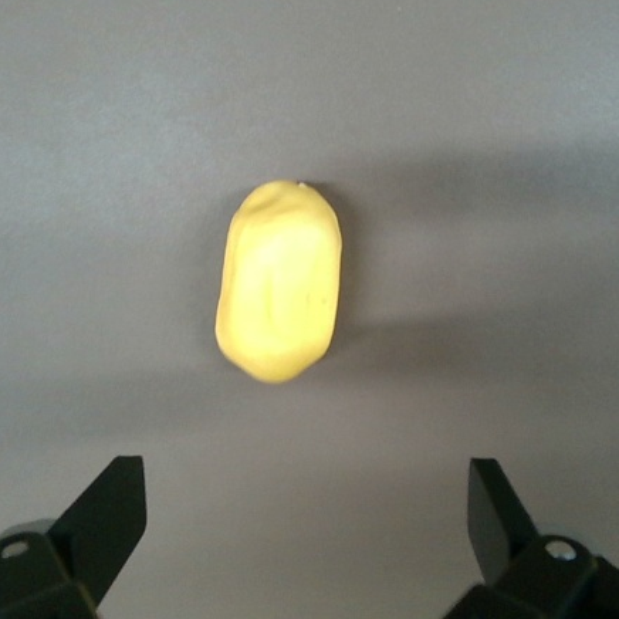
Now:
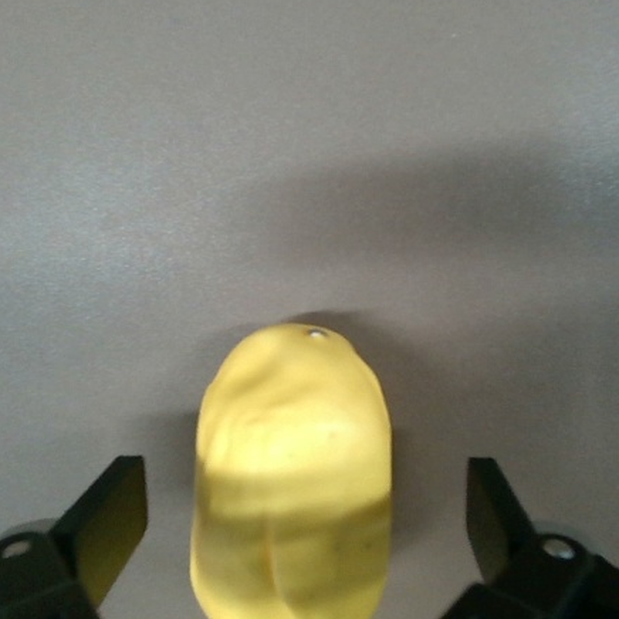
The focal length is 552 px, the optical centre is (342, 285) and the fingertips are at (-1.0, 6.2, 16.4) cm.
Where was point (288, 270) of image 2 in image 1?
[285, 153]
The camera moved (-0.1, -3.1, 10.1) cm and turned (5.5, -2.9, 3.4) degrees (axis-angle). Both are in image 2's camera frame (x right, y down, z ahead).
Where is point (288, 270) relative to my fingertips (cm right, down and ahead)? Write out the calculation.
Same point in image 1: (285, 153)
Lens distortion: small
Corrected for the turn = (285, 153) rotated by (-5.5, 2.9, -3.4) degrees = (308, 211)
Parallax in y = 211 − 270 = -59 px
Pixels from centre = 211 − 285 = -74 px
Depth = (focal length × move down − pixels from centre × move ahead) / parallax = (552 × (-3.1) − (-74) × 10.1) / (-59) = (-1711.2 − (-747.4)) / (-59) = -963.8 / (-59) = 16.3 cm
Right of the camera = (x − centre x) × depth / focal length = (288 − 342) × 16.3 / 552 = -1.6 cm
Down from the camera = (y − centre y) × depth / focal length = (270 − 285) × 16.3 / 552 = -0.4 cm
Offset = (right, down, depth) − fingertips = (-1.6, -0.4, 16.3) − (-1.0, 6.2, 16.4) = (-0.6, -6.6, -0.1) cm
Between the fingers? no
